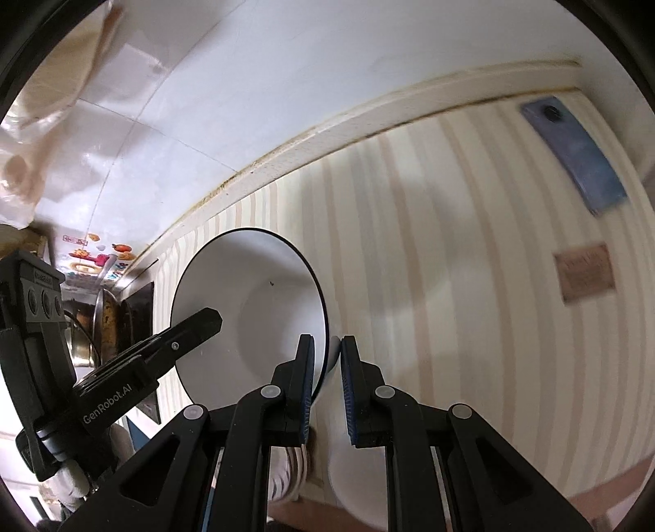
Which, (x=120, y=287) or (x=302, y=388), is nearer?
(x=302, y=388)

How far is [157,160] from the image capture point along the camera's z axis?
273mm

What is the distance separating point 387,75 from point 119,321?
79.8 centimetres

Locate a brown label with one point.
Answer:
[586, 272]

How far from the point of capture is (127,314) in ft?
1.821

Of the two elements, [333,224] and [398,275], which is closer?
[398,275]

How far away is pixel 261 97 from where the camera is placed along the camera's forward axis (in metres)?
0.217

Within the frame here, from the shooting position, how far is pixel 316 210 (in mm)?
307

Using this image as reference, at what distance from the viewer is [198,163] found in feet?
1.009

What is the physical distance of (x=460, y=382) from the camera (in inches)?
7.52

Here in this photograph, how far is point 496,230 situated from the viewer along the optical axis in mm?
193

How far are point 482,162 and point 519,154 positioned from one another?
0.155 feet

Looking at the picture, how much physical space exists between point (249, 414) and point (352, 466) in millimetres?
245

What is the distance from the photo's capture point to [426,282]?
225mm

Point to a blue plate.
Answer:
(573,151)

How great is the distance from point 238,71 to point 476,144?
25.7 cm

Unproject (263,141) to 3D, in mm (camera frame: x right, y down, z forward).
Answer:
(-82, -177, 291)

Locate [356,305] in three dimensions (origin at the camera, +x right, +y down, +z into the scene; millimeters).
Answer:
(32, 31, 259)

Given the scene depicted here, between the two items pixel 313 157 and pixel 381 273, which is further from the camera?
pixel 313 157
